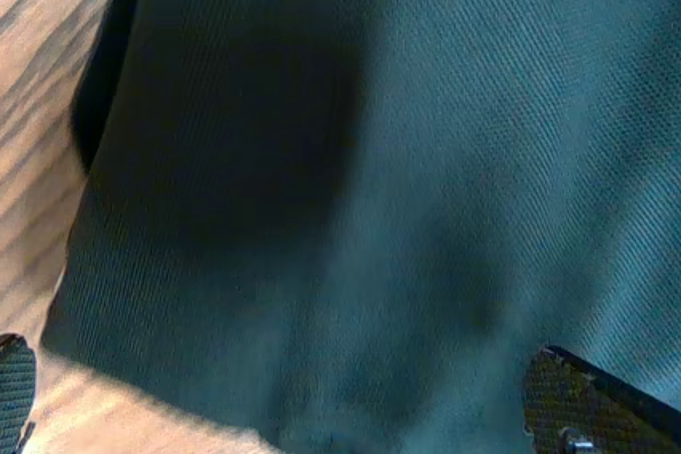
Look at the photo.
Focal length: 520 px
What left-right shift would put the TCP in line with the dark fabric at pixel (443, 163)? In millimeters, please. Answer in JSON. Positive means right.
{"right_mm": 39}
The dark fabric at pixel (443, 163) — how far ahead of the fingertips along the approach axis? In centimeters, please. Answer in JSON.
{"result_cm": 4.2}
